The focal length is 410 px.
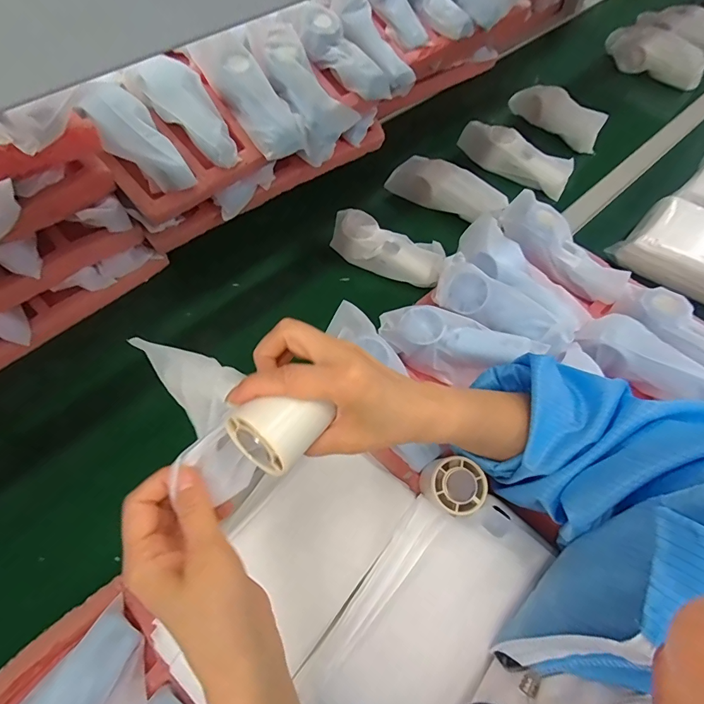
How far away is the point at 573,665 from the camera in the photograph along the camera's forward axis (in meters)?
0.252

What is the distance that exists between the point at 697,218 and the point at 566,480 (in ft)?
1.619

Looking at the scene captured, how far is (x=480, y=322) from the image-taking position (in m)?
0.503

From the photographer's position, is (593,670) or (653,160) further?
(653,160)

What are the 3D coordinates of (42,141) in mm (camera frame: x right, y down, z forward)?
(-328, -224, 443)

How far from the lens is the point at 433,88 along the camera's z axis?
3.027 ft

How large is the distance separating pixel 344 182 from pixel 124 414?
517 millimetres

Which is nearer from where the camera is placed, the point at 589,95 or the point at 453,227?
the point at 453,227

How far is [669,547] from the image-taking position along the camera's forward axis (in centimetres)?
22.3

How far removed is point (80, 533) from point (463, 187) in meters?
0.721

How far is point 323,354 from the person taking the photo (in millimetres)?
273

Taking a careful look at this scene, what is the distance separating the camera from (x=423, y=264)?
59.1 cm

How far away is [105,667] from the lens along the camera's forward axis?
354 millimetres

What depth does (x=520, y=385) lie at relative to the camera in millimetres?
419

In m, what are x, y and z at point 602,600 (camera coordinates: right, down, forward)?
(0.159, 0.158, 0.259)

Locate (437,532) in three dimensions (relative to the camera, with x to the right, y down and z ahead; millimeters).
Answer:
(84, 177, 402)

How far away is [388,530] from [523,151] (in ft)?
2.172

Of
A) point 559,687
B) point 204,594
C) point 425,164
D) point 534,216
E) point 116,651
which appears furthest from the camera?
point 425,164

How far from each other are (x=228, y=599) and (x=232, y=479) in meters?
0.075

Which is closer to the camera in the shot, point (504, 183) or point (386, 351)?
point (386, 351)

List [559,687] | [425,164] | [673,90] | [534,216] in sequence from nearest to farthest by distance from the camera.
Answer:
[559,687] → [534,216] → [425,164] → [673,90]

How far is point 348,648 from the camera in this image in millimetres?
355

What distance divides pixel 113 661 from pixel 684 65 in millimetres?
1365
